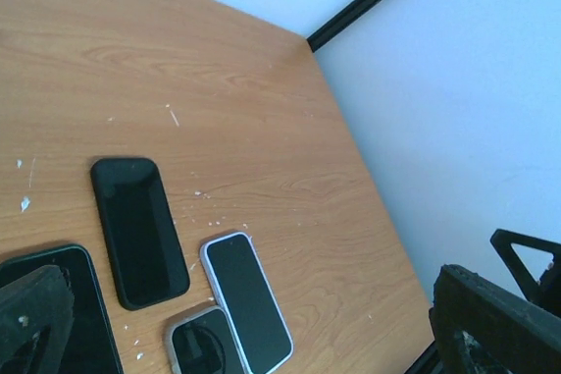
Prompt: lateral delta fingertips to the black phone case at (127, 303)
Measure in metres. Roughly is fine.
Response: left: 0.11

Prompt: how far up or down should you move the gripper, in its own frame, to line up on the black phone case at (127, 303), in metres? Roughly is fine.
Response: down: 0.20

